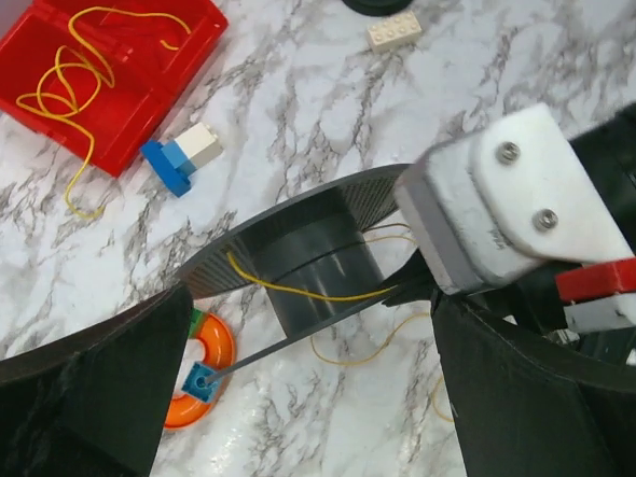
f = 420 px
Of the point at (496, 180) and the point at (510, 307), which lies nearer to the camera? Answer: The closer one is the point at (496, 180).
closest to cam between the point at (510, 251) and the point at (522, 318)? Answer: Pretty sure it's the point at (510, 251).
distance camera the point at (358, 392) Answer: Estimated at 45.2cm.
Which is nearest the camera out of the point at (486, 370) and the point at (287, 288)? Answer: The point at (486, 370) is closer to the camera.
